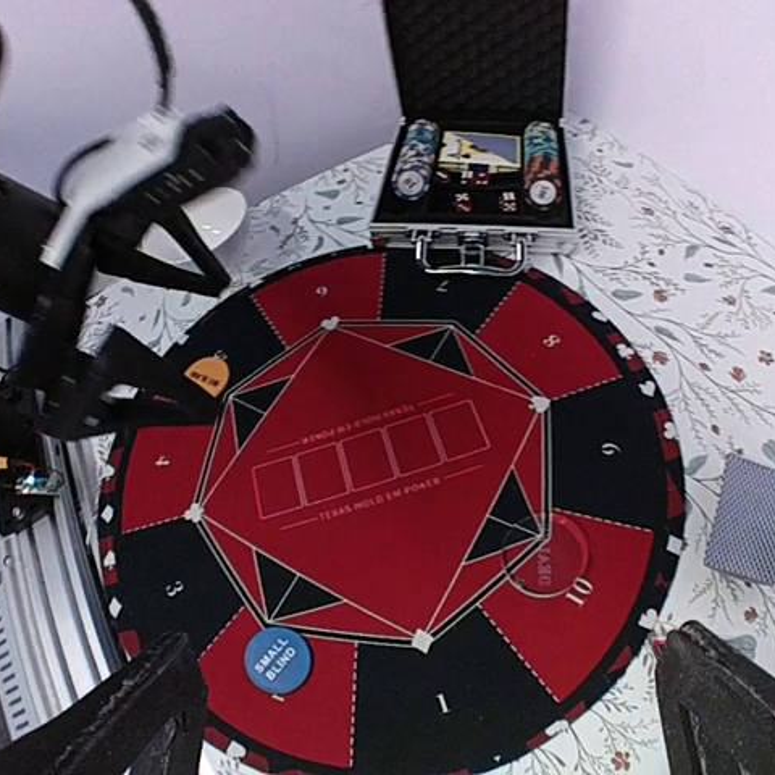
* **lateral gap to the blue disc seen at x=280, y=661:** left: 10 cm
